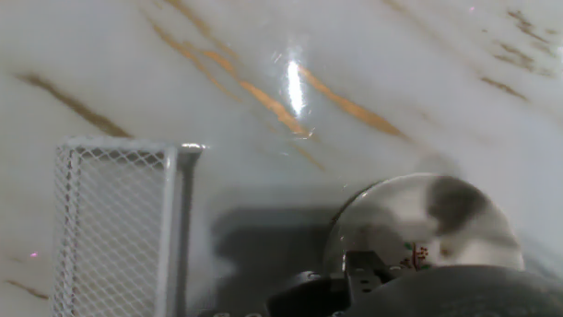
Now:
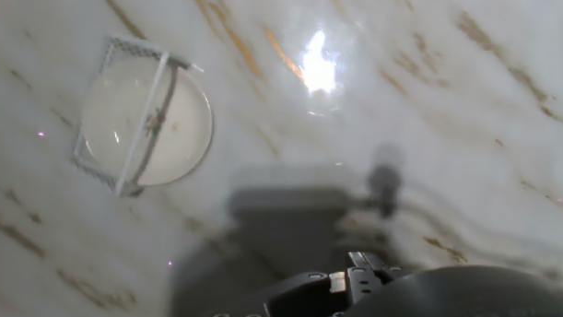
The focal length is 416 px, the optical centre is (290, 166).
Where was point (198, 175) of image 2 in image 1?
hidden
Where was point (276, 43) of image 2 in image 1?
[321, 80]
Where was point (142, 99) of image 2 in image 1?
[145, 224]
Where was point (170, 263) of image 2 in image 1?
out of view
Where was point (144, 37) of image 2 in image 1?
[124, 133]
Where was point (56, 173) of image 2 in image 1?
out of view
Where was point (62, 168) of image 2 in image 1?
out of view
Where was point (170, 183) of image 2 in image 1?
out of view
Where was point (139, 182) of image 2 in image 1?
out of view
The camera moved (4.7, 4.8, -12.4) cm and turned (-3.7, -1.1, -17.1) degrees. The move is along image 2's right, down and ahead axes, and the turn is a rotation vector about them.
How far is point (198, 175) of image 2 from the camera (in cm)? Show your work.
Same point in image 1: hidden, so can't triangulate
Depth by eye ≈ 35.6 cm
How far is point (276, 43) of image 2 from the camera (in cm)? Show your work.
Same point in image 1: (321, 80)
Lens distortion: small
With the camera's turn undone = (321, 80) rotated by (3.7, 1.1, 17.1) degrees = (358, 66)
Disparity in x = 358 - 276 = 82 px
Pixels from centre = 358 - 290 = 68 px
Depth = (focal length * move right - pixels from centre * move ahead) / disparity = (416 * 4.7 - 68 * (-12.4)) / 82 = (1955.2 - (-843.2)) / 82 = 2798.4 / 82 = 34.1 cm
